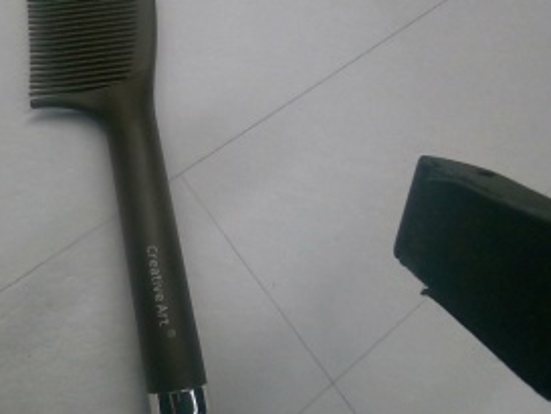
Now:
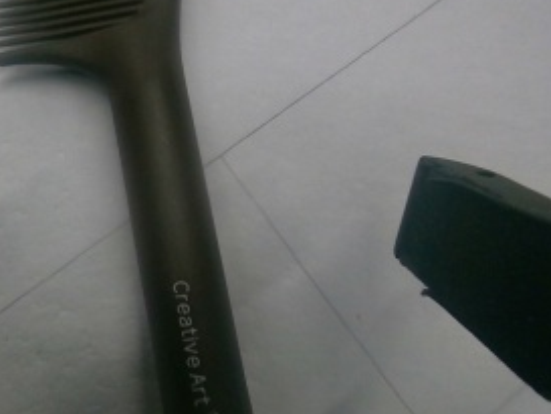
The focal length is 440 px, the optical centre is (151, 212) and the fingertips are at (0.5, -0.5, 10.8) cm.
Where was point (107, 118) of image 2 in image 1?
[104, 145]
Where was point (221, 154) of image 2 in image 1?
[181, 172]
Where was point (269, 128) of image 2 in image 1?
[224, 150]
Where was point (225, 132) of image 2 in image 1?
[185, 157]
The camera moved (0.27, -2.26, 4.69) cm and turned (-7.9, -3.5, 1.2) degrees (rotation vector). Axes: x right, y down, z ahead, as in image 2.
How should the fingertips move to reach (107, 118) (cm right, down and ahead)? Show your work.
Same point in image 1: (104, 145)
Lens distortion: small
Without the rotation = (104, 145) rotated by (7.9, 3.5, -1.2) degrees = (128, 82)
Shift in y = 82 - 118 = -36 px
Pixels from centre = 82 - 212 = -130 px
Depth = (focal length × move down - pixels from centre × move ahead) / shift = (440 × (-2.26) - (-130) × 4.69) / (-36) = (-994.4 - (-609.7)) / (-36) = -384.7 / (-36) = 10.7 cm
Right of the camera = (x - centre x) × depth / focal length = (107 - 151) × 10.7 / 440 = -1.1 cm
Down from the camera = (y - centre y) × depth / focal length = (118 - 212) × 10.7 / 440 = -2.3 cm
From the fingertips = (right, down, depth) - fingertips = (-1.1, -2.3, 10.7) - (0.5, -0.5, 10.8) = (-1.6, -1.8, -0.1) cm
If I closed now, would that point be between the fingertips? maybe
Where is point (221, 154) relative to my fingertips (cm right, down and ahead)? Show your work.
Same point in image 1: (181, 172)
Lens distortion: small
Without the rotation = (181, 172) rotated by (7.9, 3.5, -1.2) degrees = (208, 108)
Shift in y = 108 - 154 = -46 px
Pixels from centre = 108 - 212 = -104 px
Depth = (focal length × move down - pixels from centre × move ahead) / shift = (440 × (-2.26) - (-104) × 4.69) / (-46) = (-994.4 - (-487.76)) / (-46) = -506.64 / (-46) = 11.0 cm
Right of the camera = (x - centre x) × depth / focal length = (221 - 151) × 11.0 / 440 = 1.8 cm
Down from the camera = (y - centre y) × depth / focal length = (154 - 212) × 11.0 / 440 = -1.4 cm
From the fingertips = (right, down, depth) - fingertips = (1.8, -1.4, 11.0) - (0.5, -0.5, 10.8) = (1.3, -0.9, 0.2) cm
If I closed now, would that point be between the fingertips? maybe
